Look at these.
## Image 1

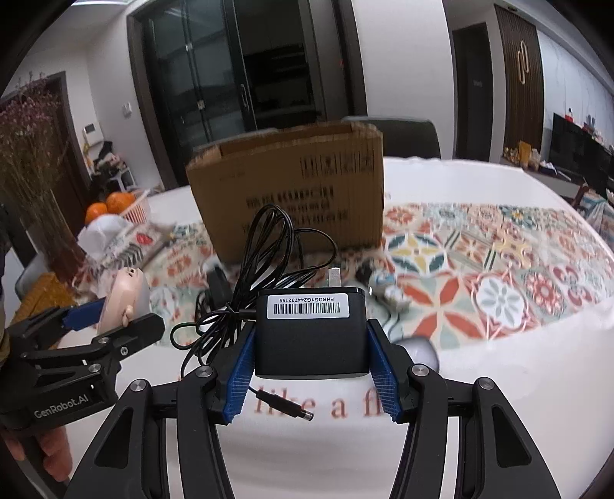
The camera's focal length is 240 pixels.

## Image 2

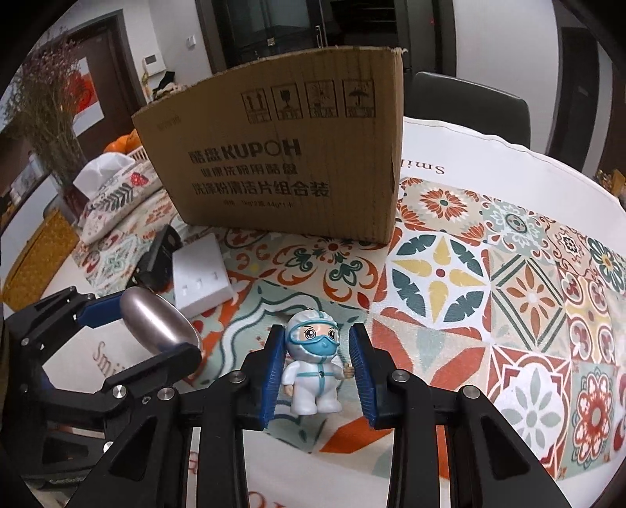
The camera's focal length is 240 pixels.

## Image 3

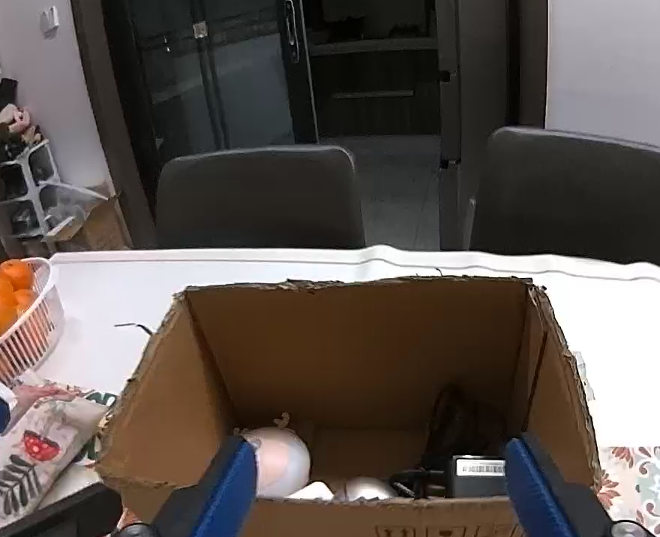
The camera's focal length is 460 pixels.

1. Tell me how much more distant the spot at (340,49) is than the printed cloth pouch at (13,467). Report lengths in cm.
about 264.3 centimetres
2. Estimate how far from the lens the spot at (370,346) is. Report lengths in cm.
about 30.7 centimetres
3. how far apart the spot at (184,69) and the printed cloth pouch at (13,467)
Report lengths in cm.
about 151.8 centimetres
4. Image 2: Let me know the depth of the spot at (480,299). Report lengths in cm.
about 15.0 centimetres
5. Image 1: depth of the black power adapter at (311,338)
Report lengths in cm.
about 9.8 centimetres
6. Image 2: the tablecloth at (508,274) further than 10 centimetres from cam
yes
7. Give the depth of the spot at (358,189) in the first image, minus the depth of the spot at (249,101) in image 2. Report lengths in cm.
13.6 centimetres
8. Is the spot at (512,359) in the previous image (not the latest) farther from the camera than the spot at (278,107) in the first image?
no
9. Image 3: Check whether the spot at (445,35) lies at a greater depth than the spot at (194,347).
yes
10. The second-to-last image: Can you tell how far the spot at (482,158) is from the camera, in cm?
about 29.4 centimetres
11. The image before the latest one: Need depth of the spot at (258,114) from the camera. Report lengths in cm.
about 12.9 centimetres
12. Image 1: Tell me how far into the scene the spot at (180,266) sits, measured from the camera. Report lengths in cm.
about 35.1 centimetres
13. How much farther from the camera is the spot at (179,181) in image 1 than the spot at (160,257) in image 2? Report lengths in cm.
145.3 centimetres
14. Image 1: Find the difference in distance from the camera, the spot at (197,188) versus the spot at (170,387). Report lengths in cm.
about 17.6 centimetres
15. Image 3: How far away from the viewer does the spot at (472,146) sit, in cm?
about 153.4 centimetres
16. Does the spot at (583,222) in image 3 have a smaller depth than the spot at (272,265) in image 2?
no
